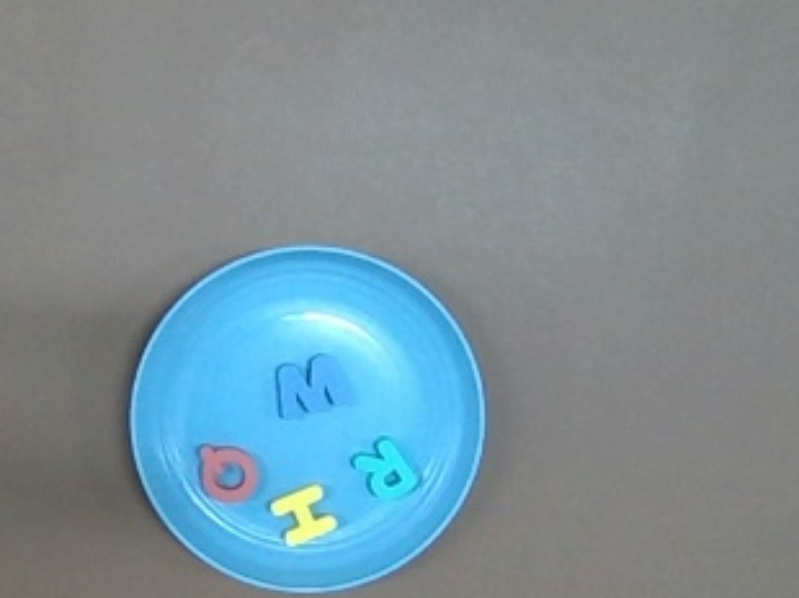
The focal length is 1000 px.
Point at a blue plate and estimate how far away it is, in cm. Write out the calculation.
Pixel: (310, 387)
Endpoints: (132, 420), (483, 420)
Size in the image = 483 − 132 = 351 px
Real size ≈ 19.5 cm
Distance from the camera = focal length × real size ÷ size in the image = 1000 × 19.5 ÷ 351 = 55.6 cm
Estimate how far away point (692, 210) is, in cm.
55.5
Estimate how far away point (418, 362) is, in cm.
56.3
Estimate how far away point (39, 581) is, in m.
0.596
